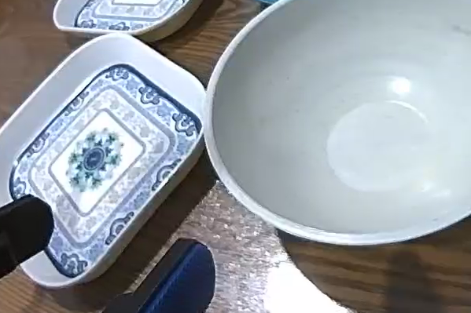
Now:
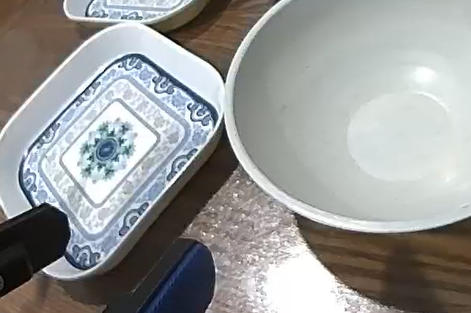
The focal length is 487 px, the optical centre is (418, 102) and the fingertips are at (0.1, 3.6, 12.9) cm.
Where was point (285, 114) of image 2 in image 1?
[264, 125]
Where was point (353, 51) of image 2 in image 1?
[332, 62]
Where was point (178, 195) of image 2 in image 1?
[163, 204]
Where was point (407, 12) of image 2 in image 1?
[385, 23]
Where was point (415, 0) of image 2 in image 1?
[392, 11]
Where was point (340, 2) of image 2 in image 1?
[319, 14]
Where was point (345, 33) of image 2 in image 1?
[324, 44]
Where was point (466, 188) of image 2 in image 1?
[443, 198]
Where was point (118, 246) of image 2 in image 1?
[104, 254]
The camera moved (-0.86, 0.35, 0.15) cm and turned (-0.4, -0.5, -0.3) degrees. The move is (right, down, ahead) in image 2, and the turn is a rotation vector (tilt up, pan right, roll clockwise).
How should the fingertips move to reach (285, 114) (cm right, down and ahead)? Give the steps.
Same point in image 1: (264, 125)
Lens distortion: too large to triangulate
Depth by eye ≈ 21.6 cm
Right of the camera = (x - centre x) * depth / focal length = (285 - 418) * 21.6 / 487 = -5.9 cm
Down from the camera = (y - centre y) * depth / focal length = (114 - 102) * 21.6 / 487 = 0.5 cm
Offset = (right, down, depth) - fingertips = (-5.9, 0.5, 21.6) - (0.1, 3.6, 12.9) = (-6.0, -3.1, 8.7) cm
Would the fingertips close on that exact spot? no
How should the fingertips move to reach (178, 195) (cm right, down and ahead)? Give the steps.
Same point in image 1: (163, 204)
Lens distortion: too large to triangulate
Depth by eye ≈ 22.3 cm
Right of the camera ≈ -12.2 cm
Down from the camera ≈ 4.7 cm
Offset = (right, down, depth) - fingertips = (-12.2, 4.7, 22.3) - (0.1, 3.6, 12.9) = (-12.3, 1.1, 9.4) cm
Would the fingertips close on that exact spot? no
